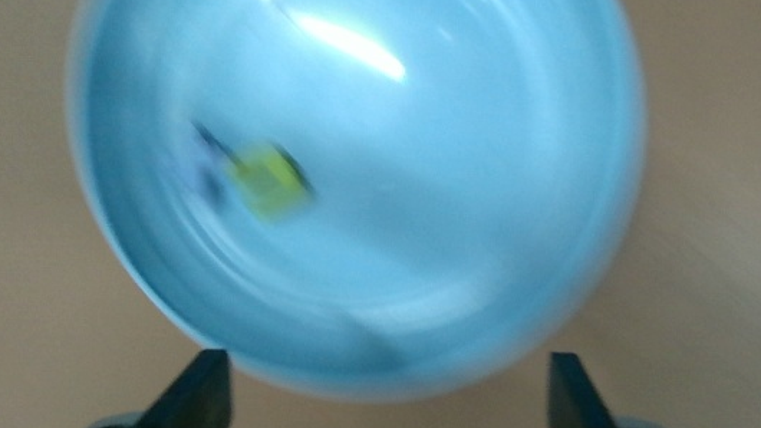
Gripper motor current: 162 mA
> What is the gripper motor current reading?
The gripper motor current is 162 mA.
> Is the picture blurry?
Yes, it is.
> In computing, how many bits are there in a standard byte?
Eight bits
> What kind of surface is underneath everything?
A plain tan or brown surface
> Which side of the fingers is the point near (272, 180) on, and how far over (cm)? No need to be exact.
Left by 5 cm.
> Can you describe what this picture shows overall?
A round, shiny light-blue dish is seen from above, with a small yellow-green item and a blurry bluish item in it. The dish rests on a plain brownish surface, and two dark gripper tips show at the bottom edge. The picture is blurred, so the small items are hard to identify.
